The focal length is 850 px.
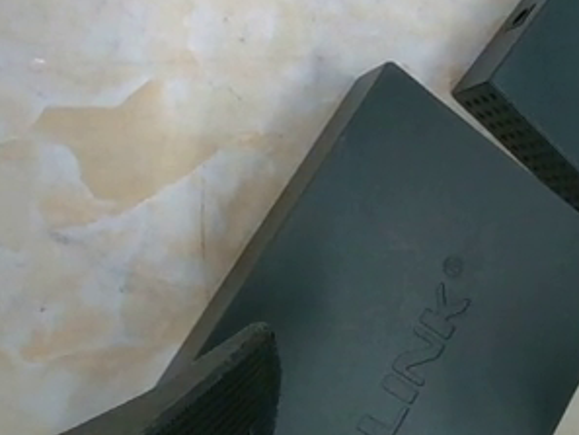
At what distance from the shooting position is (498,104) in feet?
0.775

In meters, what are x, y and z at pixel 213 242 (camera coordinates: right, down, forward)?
(-0.019, 0.007, 0.235)

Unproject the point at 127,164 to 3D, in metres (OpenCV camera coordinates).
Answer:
(-0.039, -0.013, 0.231)

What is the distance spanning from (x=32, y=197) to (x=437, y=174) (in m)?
0.101

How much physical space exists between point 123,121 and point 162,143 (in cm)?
1.1

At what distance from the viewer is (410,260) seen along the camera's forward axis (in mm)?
222

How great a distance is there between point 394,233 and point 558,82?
0.223 ft

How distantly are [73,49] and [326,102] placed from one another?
0.066 m

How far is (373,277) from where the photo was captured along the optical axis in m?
0.220

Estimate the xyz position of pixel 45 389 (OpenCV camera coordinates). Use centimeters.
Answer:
(-5.8, 4.2, 22.3)

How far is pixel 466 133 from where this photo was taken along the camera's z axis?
0.228m

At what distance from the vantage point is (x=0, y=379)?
0.726 feet

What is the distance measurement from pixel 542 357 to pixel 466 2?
0.111 m

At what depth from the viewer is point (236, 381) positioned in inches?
4.96

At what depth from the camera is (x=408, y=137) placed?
8.79 inches

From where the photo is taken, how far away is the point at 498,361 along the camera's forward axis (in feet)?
0.747

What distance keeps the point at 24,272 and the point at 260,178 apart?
6.2cm

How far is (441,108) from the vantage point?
0.742ft
